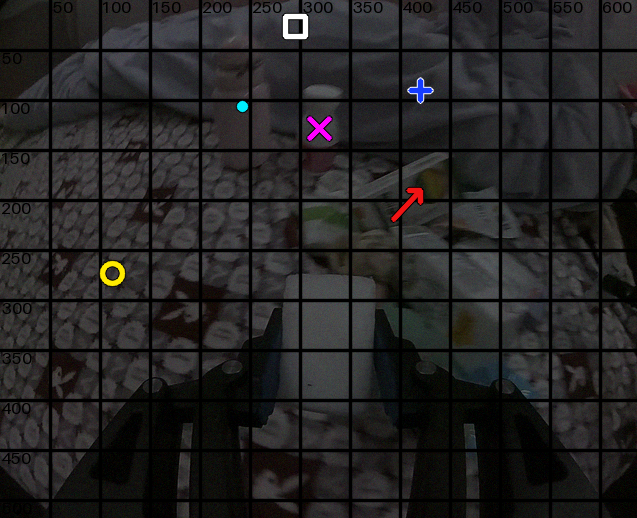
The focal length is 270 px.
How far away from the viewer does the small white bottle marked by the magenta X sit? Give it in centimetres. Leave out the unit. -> 27.5
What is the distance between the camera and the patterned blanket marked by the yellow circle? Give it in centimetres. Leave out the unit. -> 20.6
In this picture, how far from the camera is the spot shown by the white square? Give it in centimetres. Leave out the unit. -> 27.6
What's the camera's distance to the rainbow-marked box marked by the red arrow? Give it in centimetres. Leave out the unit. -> 21.8
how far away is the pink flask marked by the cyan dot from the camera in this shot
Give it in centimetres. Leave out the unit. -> 25.2
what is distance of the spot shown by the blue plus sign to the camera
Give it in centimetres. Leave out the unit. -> 25.1
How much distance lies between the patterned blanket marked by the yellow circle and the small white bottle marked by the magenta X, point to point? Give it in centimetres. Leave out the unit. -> 26.4
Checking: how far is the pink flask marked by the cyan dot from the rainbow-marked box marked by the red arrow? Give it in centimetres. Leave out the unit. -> 20.4
